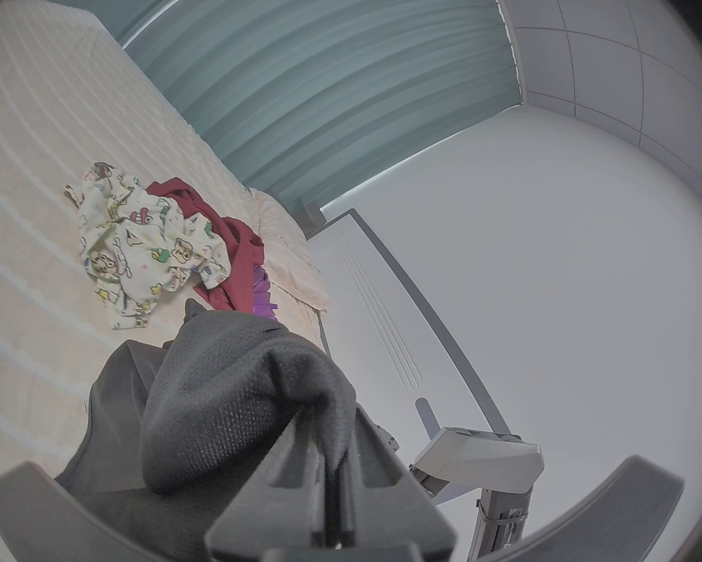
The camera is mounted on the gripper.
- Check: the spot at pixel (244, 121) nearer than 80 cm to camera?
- No.
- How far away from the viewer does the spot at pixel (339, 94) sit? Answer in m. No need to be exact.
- About 1.16 m.
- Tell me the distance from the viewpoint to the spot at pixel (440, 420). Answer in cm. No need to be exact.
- About 54 cm.
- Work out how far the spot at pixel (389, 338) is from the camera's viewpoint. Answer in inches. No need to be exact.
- About 31 in.
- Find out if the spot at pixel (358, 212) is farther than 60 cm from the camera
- Yes.
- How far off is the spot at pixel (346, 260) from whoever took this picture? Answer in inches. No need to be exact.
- About 44 in.
